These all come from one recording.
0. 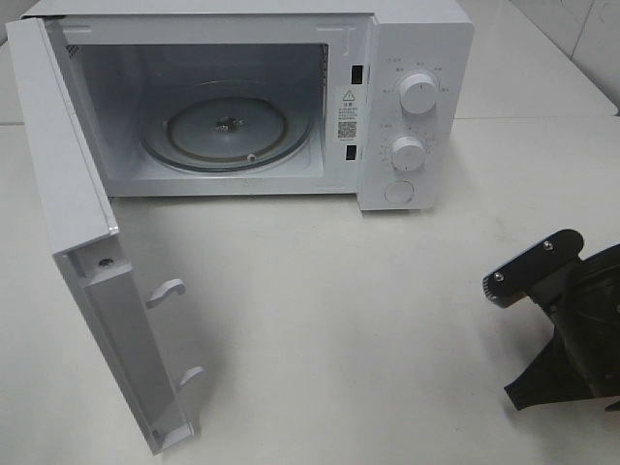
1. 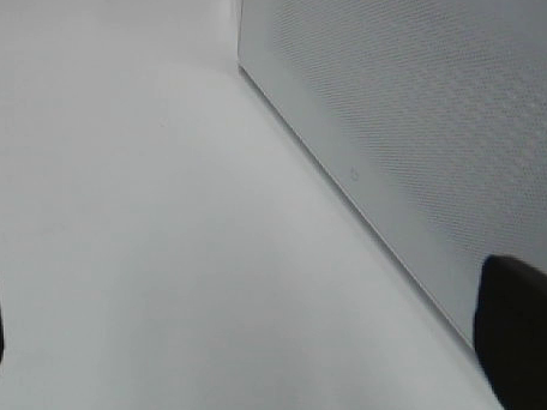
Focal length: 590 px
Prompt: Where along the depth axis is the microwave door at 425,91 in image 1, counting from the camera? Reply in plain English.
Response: Its depth is about 12.9 inches.

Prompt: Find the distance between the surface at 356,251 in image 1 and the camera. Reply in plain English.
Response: Looks like 16.3 inches.

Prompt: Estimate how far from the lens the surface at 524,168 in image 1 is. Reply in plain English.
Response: Close to 11.4 inches.

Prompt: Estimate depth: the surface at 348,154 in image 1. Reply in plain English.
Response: I'd estimate 16.8 inches.

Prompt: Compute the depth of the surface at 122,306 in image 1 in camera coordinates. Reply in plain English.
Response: 14.8 inches, roughly.

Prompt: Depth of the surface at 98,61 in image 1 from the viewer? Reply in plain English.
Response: 20.1 inches or so.

